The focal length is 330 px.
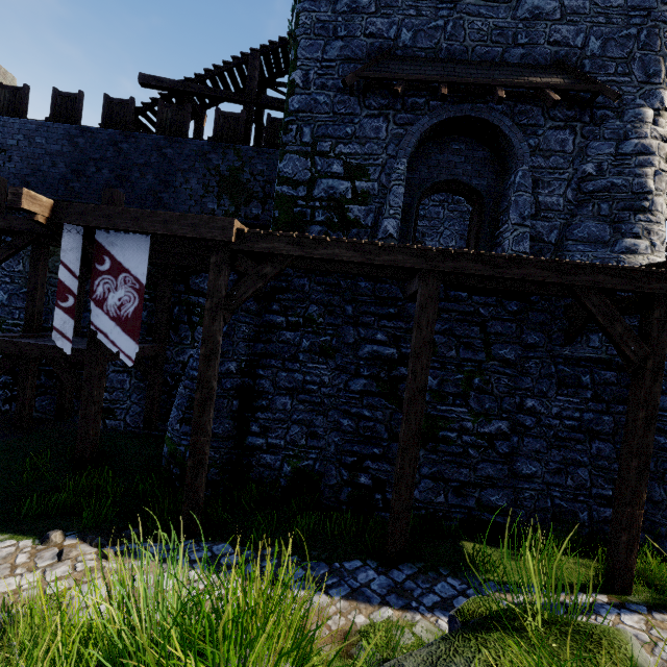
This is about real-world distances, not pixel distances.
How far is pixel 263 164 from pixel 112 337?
7597 millimetres

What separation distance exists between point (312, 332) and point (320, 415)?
208 cm

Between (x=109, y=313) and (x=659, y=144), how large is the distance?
43.8ft

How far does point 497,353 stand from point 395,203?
4.61 metres

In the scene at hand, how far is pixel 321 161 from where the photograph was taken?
9.05 meters

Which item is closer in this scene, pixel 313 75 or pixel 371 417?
pixel 371 417

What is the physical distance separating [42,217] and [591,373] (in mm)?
12233

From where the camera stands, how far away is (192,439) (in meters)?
6.41

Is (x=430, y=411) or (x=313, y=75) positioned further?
(x=313, y=75)

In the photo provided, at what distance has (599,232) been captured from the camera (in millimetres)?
8242

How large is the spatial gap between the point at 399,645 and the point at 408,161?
9.87 metres

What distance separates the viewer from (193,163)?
11.3 meters

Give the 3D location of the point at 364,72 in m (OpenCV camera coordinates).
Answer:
(0.75, -6.41, 8.19)

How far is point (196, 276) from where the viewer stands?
1186 cm

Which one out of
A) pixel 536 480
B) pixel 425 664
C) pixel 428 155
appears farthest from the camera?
pixel 428 155

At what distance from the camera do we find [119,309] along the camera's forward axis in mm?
6855

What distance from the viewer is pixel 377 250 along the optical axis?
610 cm

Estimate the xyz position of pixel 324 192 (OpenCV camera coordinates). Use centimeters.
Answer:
(-24, -384, 906)

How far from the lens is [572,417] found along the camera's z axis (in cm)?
778

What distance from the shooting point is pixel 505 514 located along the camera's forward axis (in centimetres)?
777

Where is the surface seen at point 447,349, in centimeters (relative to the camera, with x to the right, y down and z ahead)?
(284, 40, 830)

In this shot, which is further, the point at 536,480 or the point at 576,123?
the point at 576,123

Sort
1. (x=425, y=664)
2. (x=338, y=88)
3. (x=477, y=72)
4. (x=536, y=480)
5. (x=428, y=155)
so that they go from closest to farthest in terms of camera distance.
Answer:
(x=425, y=664) < (x=536, y=480) < (x=477, y=72) < (x=338, y=88) < (x=428, y=155)
